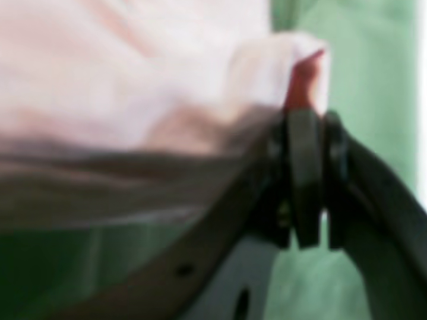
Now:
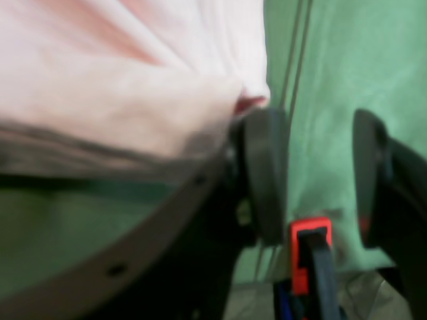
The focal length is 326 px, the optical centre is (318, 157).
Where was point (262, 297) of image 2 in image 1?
out of view
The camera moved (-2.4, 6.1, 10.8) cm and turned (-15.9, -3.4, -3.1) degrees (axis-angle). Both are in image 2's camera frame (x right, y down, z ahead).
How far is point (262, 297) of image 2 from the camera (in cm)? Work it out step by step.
In image 1: out of view, so can't triangulate
Depth: about 108.7 cm
